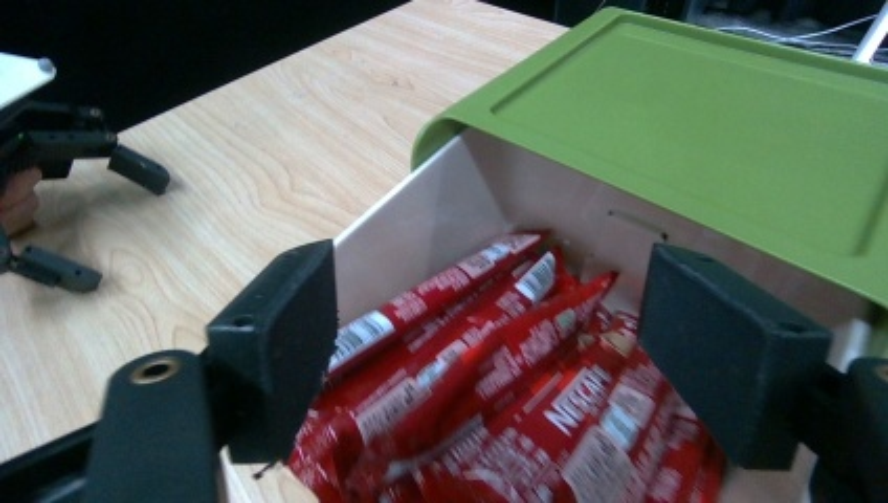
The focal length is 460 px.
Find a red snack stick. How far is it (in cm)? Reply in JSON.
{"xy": [472, 388], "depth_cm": 13.5}
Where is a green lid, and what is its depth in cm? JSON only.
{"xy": [729, 124], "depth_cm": 15.8}
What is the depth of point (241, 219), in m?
0.326
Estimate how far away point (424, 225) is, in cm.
18.2
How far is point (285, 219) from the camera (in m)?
0.323
